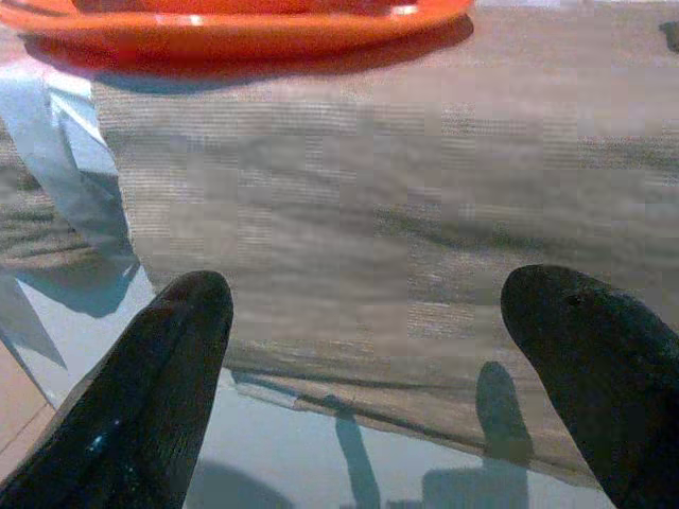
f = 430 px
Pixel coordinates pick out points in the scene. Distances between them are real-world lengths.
I'm wondering how far point (558,379) is from point (309,425). Answer in a sentence.
=> It comes to 21 centimetres.
I'm wondering how far point (332,280) is from point (574,23). Answer in a sentence.
=> It comes to 15 centimetres.
I'm wondering how far point (463,422) is from point (33,265). Answer in a sentence.
=> It comes to 22 centimetres.
How far is point (33,265) from me, looking through this camera? Tell me briefly.
=> 21 centimetres from the camera.
What distance separates point (210,266) from the camera? Tell me briefly.
=> 16 centimetres or so.
Give me the difference in range between point (332,280) and point (558,379), the first being farther. Tell me briefly.
=> 7 centimetres, approximately.
Has point (574,23) got more than 10 centimetres of space between it and the camera? Write 1 for yes and 0 for no.
=> 1
Is the gap between the camera and point (309,425) smaller than 50 centimetres? Write 1 for yes and 0 for no.
=> 1
